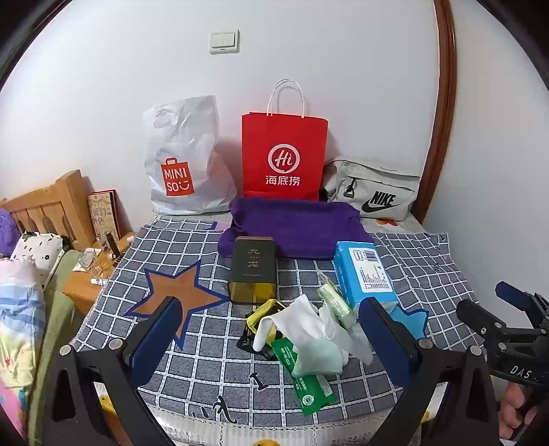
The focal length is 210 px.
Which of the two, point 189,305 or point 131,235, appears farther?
point 131,235

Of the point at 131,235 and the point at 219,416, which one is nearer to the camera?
the point at 219,416

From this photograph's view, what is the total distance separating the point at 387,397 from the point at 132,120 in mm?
981

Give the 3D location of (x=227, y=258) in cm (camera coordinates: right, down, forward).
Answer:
(-9.4, 4.3, 44.8)

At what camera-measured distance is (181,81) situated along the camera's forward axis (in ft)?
1.576

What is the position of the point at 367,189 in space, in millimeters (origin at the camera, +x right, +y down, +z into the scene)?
(291, -149, 579)

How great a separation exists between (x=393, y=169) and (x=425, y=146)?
269 mm

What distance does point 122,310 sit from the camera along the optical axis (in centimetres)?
30.3

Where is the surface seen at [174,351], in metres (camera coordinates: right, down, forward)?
(-0.152, 0.177, 0.272)

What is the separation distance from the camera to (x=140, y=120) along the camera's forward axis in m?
0.537

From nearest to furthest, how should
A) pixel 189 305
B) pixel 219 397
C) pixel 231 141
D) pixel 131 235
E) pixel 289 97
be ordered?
1. pixel 219 397
2. pixel 189 305
3. pixel 289 97
4. pixel 231 141
5. pixel 131 235

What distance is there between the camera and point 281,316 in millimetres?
259

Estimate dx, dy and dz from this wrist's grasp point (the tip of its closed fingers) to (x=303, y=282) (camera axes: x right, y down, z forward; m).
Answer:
(0.064, 0.053, 0.281)

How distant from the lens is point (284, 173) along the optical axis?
0.571 m

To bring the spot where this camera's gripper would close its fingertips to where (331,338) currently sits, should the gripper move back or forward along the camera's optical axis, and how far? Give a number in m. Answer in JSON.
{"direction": "forward", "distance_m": 0.119}

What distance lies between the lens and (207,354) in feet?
0.907

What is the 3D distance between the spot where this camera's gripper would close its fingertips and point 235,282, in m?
0.208

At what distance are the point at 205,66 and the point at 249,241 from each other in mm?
556

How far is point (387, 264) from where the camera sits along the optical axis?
452mm

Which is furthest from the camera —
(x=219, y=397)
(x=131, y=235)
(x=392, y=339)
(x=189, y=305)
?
(x=131, y=235)

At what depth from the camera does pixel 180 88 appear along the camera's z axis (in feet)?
1.622

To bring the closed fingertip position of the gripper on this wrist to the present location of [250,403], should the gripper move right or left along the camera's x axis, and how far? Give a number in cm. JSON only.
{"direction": "left", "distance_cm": 2.7}

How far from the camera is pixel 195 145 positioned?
44.2 centimetres

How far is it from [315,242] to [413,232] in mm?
382

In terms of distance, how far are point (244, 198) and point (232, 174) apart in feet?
0.480

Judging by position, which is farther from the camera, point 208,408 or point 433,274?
point 433,274

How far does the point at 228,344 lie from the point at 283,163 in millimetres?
464
